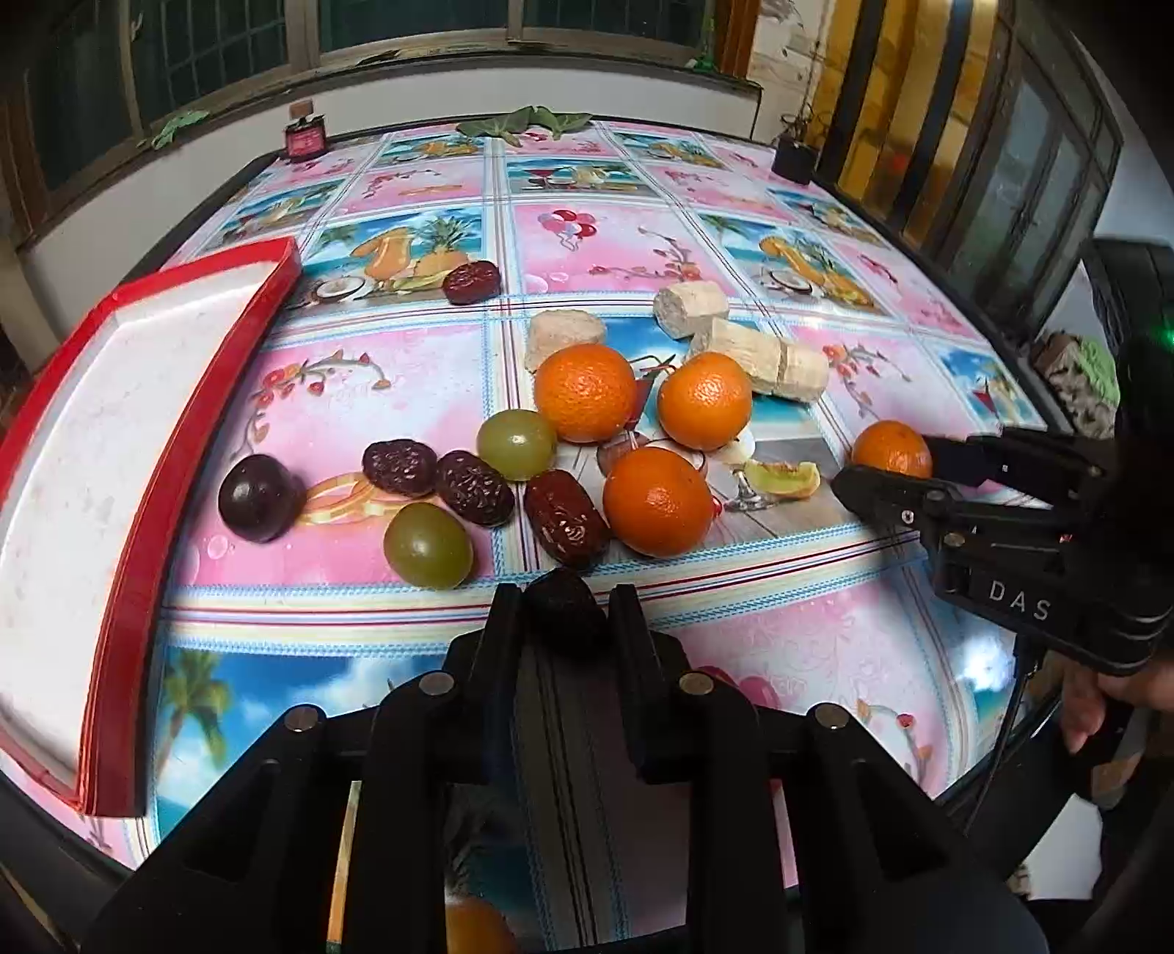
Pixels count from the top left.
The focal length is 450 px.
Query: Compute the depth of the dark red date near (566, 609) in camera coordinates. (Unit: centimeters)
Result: 11.2 cm
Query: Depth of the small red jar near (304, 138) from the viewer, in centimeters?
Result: 38.4 cm
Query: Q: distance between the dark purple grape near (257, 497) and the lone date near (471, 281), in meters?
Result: 0.140 m
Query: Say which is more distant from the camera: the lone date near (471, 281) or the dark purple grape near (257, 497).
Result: The lone date
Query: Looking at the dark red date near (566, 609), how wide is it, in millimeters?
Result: 18 mm
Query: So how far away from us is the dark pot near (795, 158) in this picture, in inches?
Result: 16.7 in
